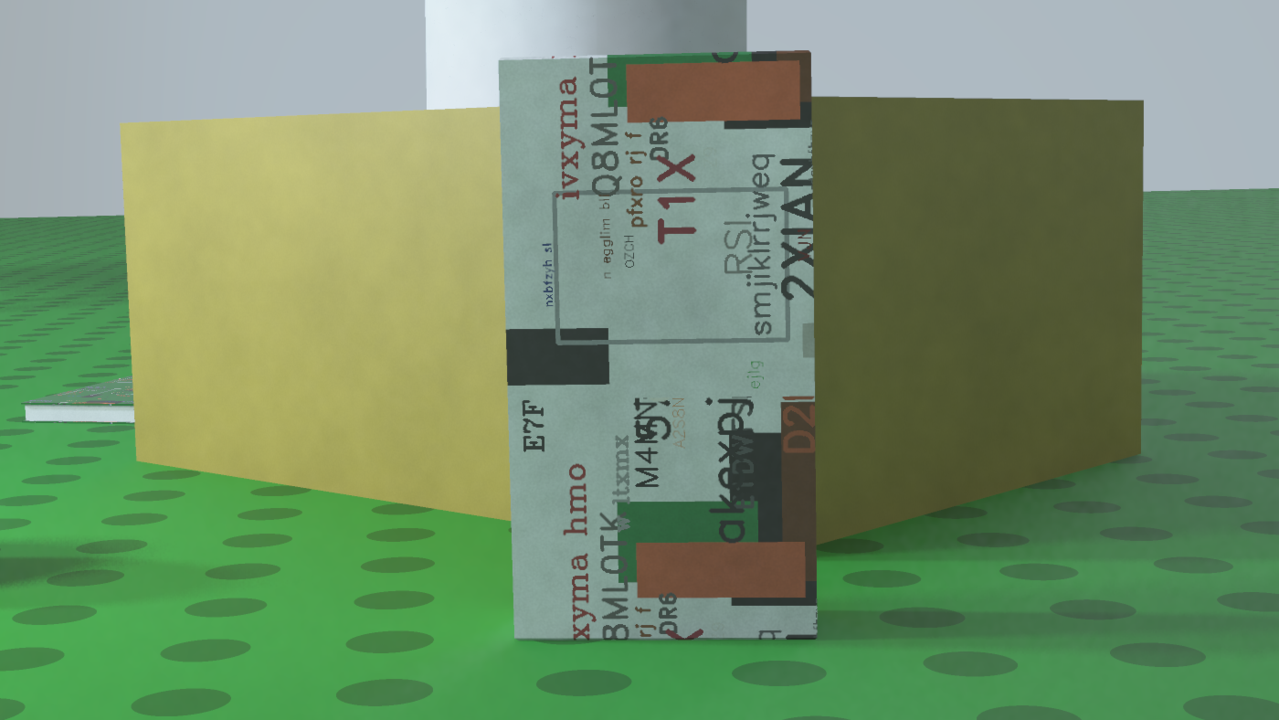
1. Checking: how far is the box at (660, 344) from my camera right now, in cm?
58.3
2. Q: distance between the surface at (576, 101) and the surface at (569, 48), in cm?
34.7
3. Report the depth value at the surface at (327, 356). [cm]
86.0
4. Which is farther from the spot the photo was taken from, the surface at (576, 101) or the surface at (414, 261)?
surface at (414, 261)
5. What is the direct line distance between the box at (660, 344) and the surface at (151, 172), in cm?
43.9
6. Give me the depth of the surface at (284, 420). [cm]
88.5
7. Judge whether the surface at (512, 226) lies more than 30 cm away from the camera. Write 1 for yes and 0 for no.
1
